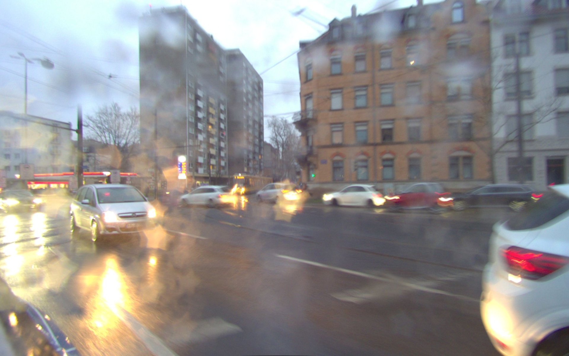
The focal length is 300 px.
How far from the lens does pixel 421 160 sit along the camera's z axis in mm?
27195

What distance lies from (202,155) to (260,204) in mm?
56915

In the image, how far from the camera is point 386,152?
27881mm

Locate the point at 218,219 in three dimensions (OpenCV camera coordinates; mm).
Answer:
(-2870, 1896, 13742)

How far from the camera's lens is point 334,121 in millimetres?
29299

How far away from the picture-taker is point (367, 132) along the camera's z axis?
3326 centimetres

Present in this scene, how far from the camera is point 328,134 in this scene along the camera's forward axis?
29427 millimetres

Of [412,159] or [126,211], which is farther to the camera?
[412,159]

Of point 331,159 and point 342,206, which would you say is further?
point 331,159

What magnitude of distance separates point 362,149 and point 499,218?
27.3 meters

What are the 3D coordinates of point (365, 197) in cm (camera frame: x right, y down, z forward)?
(532, 126, 1850)

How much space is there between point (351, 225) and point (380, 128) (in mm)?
19902

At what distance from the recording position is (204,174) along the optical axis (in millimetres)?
78559

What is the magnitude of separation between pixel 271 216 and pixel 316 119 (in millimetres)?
17517

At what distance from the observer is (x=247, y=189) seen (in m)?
44.9

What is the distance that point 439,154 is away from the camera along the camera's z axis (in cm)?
2657

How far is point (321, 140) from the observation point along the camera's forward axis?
96.9ft

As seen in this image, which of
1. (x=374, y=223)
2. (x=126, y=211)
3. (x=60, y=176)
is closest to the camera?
(x=126, y=211)

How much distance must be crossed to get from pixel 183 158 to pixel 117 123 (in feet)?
42.4

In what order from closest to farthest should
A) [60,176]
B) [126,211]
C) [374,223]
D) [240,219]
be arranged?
[126,211], [374,223], [240,219], [60,176]

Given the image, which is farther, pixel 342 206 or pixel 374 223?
pixel 342 206

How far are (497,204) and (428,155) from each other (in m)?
27.6

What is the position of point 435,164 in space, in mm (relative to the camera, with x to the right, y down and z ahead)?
(13942, -1072, 26590)
